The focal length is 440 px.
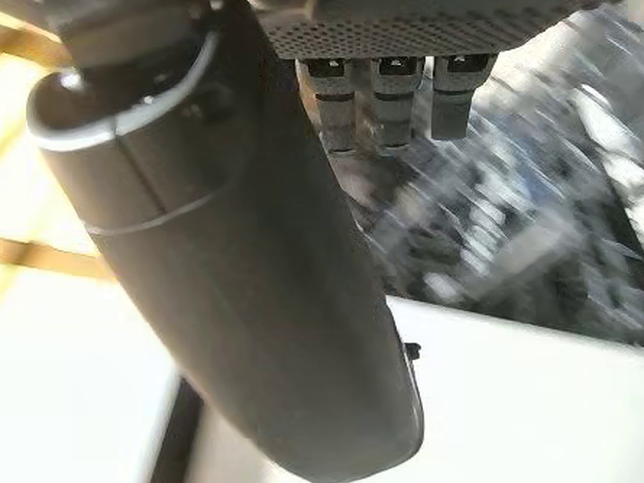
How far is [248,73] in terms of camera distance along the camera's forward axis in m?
0.052

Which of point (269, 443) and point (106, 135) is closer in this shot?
point (106, 135)

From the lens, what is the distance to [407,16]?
2.49 inches

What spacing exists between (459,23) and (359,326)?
5.3 cm

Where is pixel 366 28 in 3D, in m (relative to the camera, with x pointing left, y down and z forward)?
(-0.007, -0.035, 0.068)

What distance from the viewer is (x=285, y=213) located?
2.36 inches

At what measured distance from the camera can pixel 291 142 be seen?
0.194ft

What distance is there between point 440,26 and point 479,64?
0.057 metres

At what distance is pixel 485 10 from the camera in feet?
0.201

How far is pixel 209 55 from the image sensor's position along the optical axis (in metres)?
0.049

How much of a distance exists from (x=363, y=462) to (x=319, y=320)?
1.63 inches

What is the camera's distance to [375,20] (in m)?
0.065

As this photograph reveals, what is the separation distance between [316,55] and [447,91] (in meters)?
0.067

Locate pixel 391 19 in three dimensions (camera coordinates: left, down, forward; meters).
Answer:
(-0.011, -0.034, 0.065)

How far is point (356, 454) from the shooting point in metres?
0.089

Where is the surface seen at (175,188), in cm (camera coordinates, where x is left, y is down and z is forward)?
(1.7, -0.6, 5.3)

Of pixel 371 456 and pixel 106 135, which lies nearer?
pixel 106 135

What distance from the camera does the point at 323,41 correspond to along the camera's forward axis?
7.7 cm

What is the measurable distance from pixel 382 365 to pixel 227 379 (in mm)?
30
